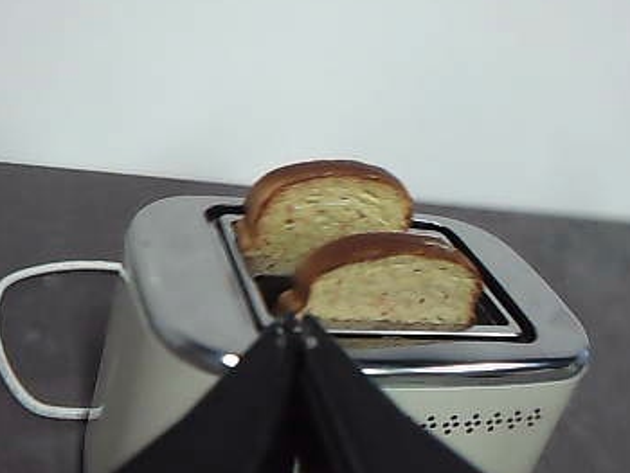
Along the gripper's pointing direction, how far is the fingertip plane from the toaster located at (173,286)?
23.7 cm

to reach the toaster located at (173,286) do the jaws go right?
No

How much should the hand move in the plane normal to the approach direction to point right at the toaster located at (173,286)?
5.8 cm left and 11.6 cm down

